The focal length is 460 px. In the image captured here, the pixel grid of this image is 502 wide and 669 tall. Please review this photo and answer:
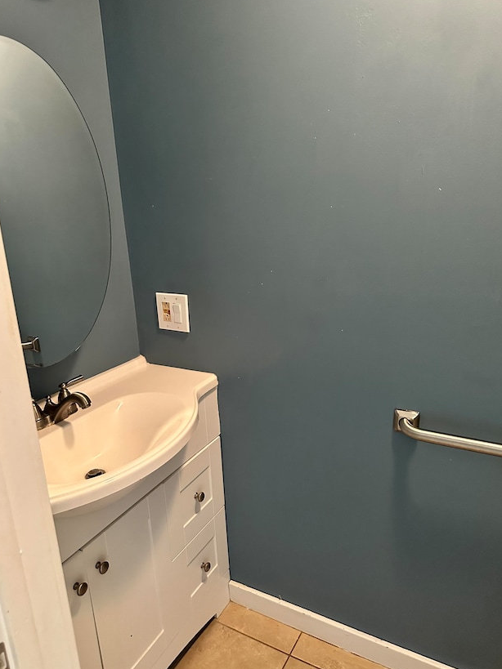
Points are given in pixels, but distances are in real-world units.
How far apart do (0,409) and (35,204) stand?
0.92m

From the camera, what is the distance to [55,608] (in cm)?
55

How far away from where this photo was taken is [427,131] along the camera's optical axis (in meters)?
1.01

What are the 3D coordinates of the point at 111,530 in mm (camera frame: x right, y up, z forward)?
(-336, -473, 1106)

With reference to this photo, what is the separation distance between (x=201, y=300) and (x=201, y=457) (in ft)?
1.61

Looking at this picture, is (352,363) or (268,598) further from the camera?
(268,598)

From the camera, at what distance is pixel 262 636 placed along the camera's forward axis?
155 cm

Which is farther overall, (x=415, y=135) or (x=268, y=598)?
(x=268, y=598)

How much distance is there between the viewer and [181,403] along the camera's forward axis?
1290 millimetres

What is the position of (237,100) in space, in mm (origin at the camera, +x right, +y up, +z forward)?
(-36, 629, 1218)

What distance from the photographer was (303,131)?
3.77 ft

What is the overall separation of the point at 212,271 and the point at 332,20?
70 cm

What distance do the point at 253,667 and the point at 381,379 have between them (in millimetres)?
1013

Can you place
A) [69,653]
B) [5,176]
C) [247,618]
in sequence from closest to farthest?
[69,653], [5,176], [247,618]

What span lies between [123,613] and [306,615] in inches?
26.2

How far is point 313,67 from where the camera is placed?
1.10 m

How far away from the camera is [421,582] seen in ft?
4.27

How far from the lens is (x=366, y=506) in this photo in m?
1.33

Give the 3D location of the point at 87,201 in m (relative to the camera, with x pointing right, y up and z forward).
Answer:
(-0.49, 0.40, 1.35)

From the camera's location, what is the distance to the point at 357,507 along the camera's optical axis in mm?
1344

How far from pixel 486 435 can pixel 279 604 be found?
3.15 feet

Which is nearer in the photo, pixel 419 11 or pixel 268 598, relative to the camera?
pixel 419 11

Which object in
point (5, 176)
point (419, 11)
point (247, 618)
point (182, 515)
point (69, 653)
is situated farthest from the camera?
point (247, 618)
